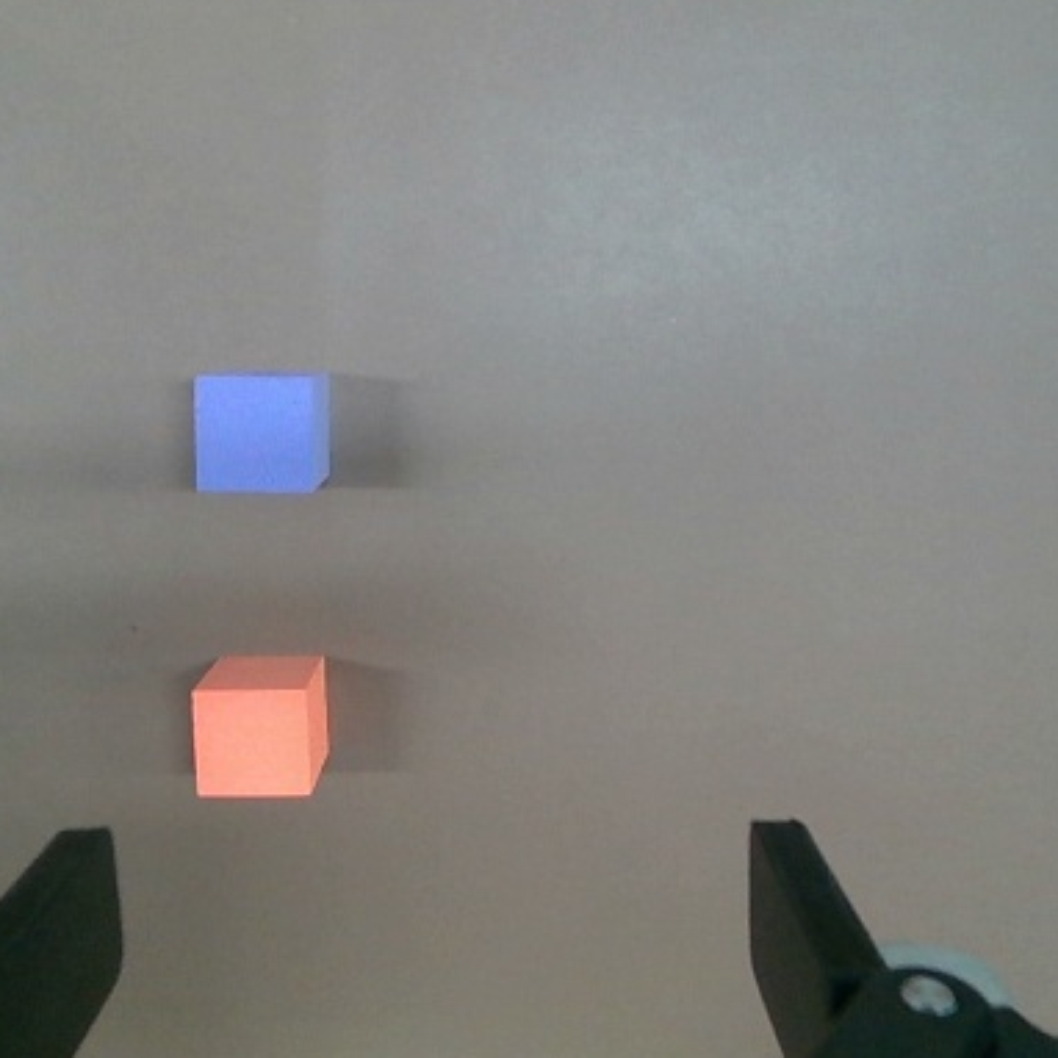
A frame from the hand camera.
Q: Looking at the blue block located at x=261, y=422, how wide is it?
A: That'd be about 2.6 in.
